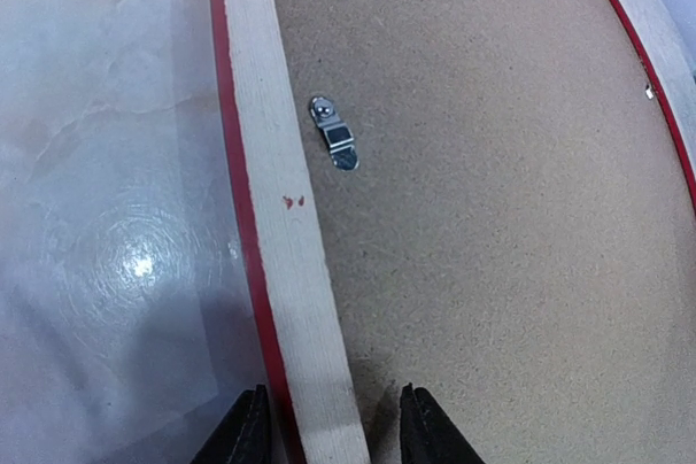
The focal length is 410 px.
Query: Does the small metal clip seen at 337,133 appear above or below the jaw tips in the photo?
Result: Above.
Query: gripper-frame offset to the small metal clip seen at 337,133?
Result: 0.001 m right; 0.054 m up; 0.055 m forward.
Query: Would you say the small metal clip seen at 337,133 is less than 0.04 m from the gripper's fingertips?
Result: No.
